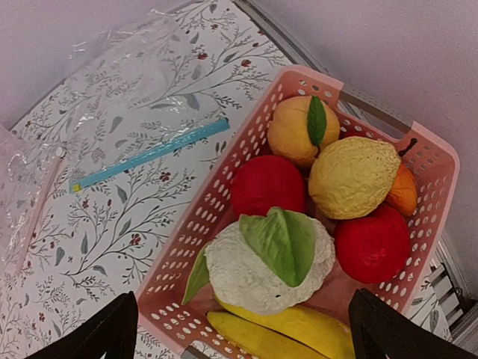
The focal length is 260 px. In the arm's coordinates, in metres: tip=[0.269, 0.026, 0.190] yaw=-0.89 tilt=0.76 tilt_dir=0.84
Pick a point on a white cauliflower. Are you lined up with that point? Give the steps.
White cauliflower: at (243, 282)
Spot straight below the gripper: (260, 285)
Gap right in the image ≈ -0.012 m
Gap up in the image ≈ 0.002 m
Image right, in the arm's axes = (cos(yaw), sin(yaw)) = (cos(-0.89), sin(-0.89)) = (0.629, -0.777)
Image up, in the arm's axes = (-sin(yaw), cos(yaw)) = (0.777, 0.629)
Move = gap right · image right + gap up · image up = -0.012 · (0.629, -0.777) + 0.002 · (0.777, 0.629) = (-0.006, 0.011) m
New position = tip + move = (0.269, 0.026) + (-0.006, 0.011) = (0.263, 0.037) m
Distance to move = √((-0.006)² + 0.011²) = 0.013 m
Lined up (within 0.02 m)? 0.013 < 0.02, so yes
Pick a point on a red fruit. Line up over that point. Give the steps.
Red fruit: at (267, 182)
Spot straight below the gripper: (260, 285)
Gap right in the image ≈ 0.006 m
Gap up in the image ≈ 0.084 m
Image right, in the arm's axes = (cos(yaw), sin(yaw)) = (cos(-0.89), sin(-0.89)) = (0.629, -0.777)
Image up, in the arm's axes = (-sin(yaw), cos(yaw)) = (0.777, 0.629)
Move = gap right · image right + gap up · image up = 0.006 · (0.629, -0.777) + 0.084 · (0.777, 0.629) = (0.069, 0.048) m
New position = tip + move = (0.269, 0.026) + (0.069, 0.048) = (0.338, 0.074) m
Distance to move = √(0.069² + 0.048²) = 0.084 m
Already lined up (within 0.02 m)? 0.084 ≥ 0.02, so no
